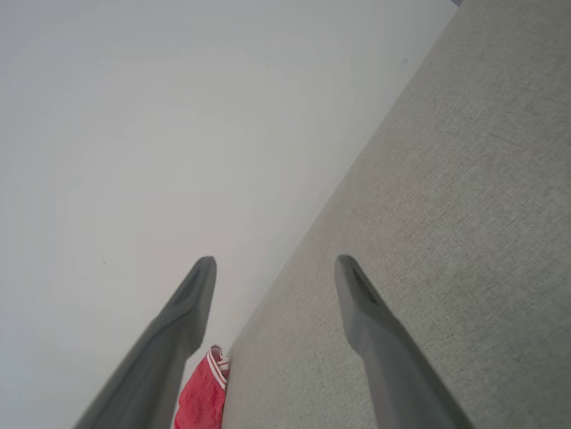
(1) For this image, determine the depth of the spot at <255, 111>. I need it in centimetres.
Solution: 54.4
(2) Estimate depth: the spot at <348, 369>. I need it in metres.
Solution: 0.247
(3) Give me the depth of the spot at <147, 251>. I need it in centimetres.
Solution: 68.2
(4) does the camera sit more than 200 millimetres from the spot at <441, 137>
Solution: Yes
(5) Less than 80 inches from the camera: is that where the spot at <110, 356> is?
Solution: Yes
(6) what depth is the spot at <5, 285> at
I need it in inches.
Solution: 28.1
